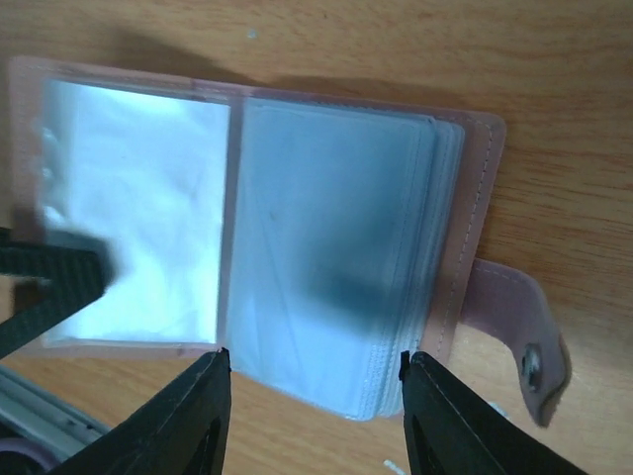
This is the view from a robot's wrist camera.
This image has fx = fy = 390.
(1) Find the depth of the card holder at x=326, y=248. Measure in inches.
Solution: approximately 4.5 inches
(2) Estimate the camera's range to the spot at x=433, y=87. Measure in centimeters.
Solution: approximately 11.0 centimeters
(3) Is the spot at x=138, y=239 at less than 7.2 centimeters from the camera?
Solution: no
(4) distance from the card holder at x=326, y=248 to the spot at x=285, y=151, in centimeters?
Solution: approximately 3.1 centimeters
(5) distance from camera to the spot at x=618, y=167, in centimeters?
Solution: approximately 9.7 centimeters
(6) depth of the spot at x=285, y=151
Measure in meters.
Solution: approximately 0.116 meters
